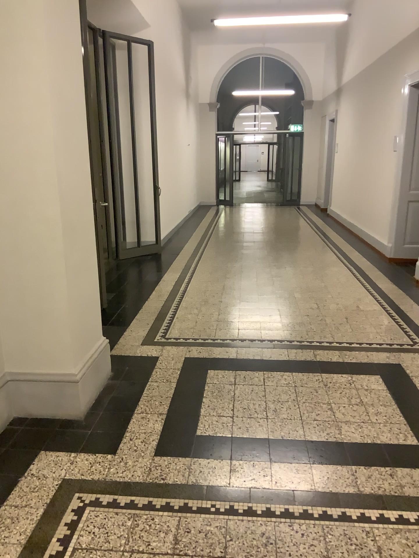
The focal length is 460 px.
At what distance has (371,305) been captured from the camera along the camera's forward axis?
15.3 feet

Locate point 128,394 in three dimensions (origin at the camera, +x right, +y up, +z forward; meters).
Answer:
(-0.52, -0.79, 3.02)

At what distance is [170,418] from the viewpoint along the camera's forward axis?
2746 mm

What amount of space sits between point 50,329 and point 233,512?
4.64ft

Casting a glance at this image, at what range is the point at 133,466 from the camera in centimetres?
231

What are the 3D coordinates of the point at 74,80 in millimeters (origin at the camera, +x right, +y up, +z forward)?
(-771, 1104, 2660)

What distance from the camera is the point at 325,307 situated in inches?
182

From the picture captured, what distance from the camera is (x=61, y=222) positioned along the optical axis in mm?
2535

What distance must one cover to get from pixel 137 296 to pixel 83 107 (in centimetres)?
247

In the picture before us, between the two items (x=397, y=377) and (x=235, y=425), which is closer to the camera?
(x=235, y=425)

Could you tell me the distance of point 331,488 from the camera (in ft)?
7.07

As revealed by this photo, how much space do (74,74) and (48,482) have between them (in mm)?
2184

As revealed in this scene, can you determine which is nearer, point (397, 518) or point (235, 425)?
point (397, 518)

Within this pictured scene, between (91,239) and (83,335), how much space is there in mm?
611

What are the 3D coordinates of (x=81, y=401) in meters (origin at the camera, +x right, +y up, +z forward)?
(-0.77, -0.77, 2.78)

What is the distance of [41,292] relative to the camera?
2623mm

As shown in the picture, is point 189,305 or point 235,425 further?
point 189,305

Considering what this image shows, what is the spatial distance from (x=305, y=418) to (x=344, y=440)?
277 millimetres

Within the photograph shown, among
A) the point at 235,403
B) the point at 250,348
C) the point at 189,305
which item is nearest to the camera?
the point at 235,403

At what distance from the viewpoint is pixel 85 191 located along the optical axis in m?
2.83

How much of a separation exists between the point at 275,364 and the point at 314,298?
1602 millimetres

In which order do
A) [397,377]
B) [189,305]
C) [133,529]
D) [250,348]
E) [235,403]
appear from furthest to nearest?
1. [189,305]
2. [250,348]
3. [397,377]
4. [235,403]
5. [133,529]

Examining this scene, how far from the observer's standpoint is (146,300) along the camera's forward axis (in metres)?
4.84
